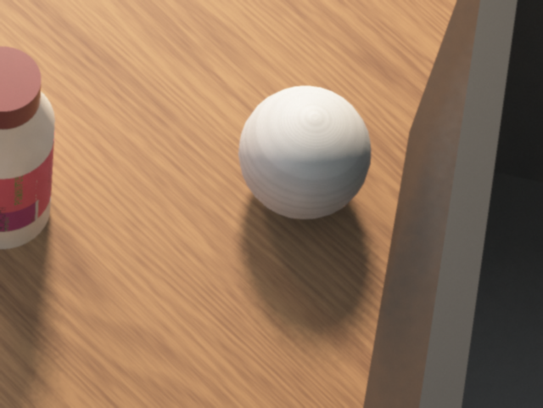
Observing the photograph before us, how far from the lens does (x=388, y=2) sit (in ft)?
2.866

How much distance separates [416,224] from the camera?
71.6 cm

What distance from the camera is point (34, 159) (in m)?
0.729

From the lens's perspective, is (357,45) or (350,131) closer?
(350,131)

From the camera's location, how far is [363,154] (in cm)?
77.7

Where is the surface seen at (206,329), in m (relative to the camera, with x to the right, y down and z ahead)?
(-0.027, 0.052, 0.775)

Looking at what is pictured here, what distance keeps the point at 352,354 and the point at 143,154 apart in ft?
0.424

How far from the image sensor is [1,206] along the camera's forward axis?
75.0 cm

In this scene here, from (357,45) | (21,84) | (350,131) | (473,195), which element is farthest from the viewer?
(357,45)

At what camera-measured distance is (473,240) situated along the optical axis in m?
0.615

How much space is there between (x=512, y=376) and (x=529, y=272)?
0.170 feet

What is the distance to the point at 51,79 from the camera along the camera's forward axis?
82.7 centimetres

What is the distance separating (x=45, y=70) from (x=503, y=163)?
0.686 ft

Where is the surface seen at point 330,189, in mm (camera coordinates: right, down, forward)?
(25, -6, 770)

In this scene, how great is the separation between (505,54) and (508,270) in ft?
0.566

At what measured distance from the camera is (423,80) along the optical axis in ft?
2.801

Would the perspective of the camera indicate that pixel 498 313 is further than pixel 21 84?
Yes

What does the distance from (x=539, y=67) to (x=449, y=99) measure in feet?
0.256

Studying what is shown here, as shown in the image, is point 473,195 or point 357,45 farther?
point 357,45

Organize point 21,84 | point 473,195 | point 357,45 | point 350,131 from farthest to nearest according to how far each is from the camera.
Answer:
point 357,45 → point 350,131 → point 21,84 → point 473,195

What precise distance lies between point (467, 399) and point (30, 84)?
8.85 inches

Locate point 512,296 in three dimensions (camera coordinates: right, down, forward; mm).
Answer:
(104, 40, 799)

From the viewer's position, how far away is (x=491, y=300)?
2.613 ft
